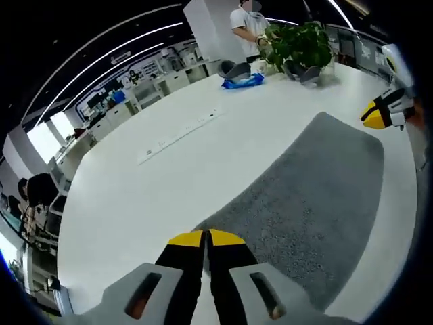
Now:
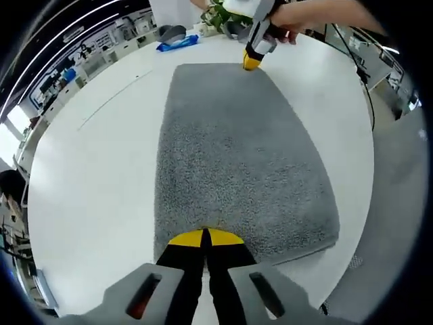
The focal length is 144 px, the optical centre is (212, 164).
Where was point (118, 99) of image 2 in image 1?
[195, 139]
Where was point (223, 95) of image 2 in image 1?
[323, 157]
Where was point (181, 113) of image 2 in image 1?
[293, 177]
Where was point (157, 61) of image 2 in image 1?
[226, 100]
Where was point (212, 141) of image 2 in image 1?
[327, 210]
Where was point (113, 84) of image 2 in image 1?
[180, 119]
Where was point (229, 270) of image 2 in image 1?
on the gripper
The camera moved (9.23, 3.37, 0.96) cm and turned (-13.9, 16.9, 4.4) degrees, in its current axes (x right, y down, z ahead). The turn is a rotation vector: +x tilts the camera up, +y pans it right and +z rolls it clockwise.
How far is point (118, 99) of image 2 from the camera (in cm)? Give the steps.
In image 1: (195, 139)
Lens distortion: too large to triangulate
Estimated depth ~ 27.0 cm
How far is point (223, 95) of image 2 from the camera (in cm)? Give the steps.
In image 1: (323, 157)
Lens distortion: too large to triangulate
Estimated depth ~ 18.7 cm
